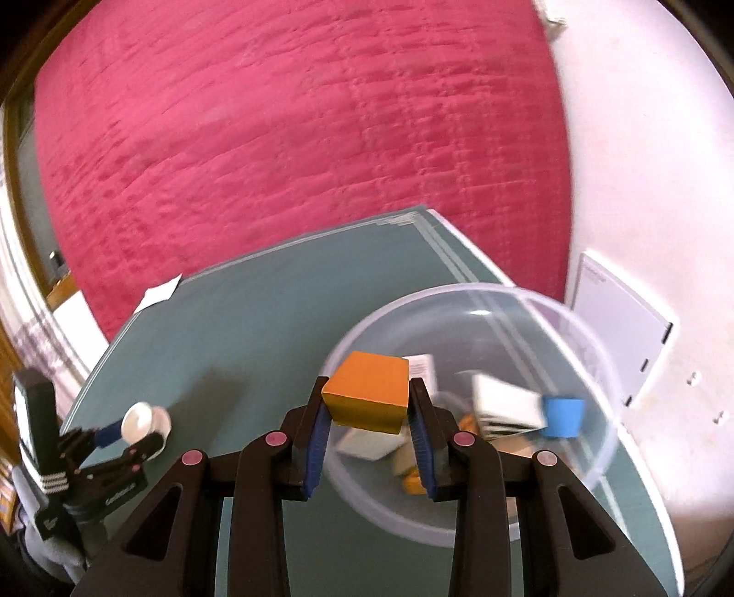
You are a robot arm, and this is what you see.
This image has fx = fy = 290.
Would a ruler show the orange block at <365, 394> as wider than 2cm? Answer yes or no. yes
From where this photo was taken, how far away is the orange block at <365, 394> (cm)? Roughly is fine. 10cm
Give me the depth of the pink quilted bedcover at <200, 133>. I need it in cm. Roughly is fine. 49cm
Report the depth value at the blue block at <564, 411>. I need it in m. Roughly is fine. 0.15m
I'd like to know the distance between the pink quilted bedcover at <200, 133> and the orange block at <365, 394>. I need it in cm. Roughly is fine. 72cm
